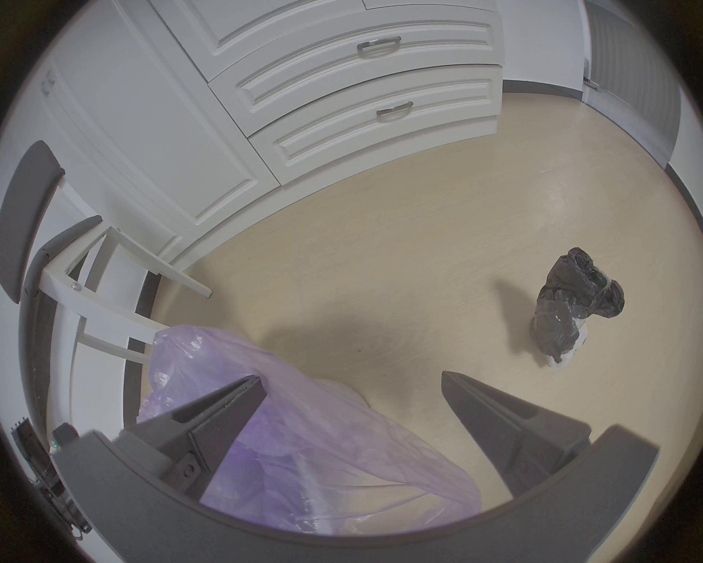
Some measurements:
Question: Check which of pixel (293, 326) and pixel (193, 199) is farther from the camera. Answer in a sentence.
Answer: Pixel (193, 199) is deeper.

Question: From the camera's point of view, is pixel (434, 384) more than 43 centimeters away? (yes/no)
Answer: No.

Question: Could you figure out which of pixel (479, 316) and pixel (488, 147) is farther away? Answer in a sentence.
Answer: It would be pixel (488, 147).

